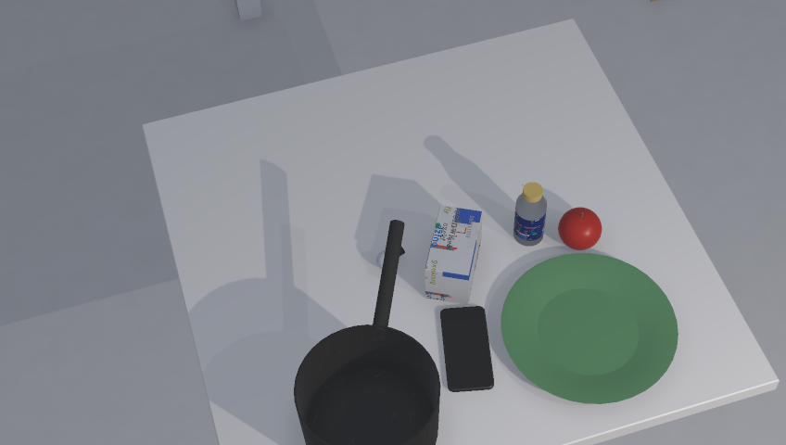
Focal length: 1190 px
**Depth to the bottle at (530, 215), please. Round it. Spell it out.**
One hundred eighty-three centimetres.

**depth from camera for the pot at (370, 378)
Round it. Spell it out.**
One hundred seventy-six centimetres.

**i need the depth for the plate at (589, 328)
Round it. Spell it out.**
One hundred eighty centimetres.

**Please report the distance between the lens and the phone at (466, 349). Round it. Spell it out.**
One hundred seventy-eight centimetres.

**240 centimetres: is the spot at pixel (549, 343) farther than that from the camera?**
No.

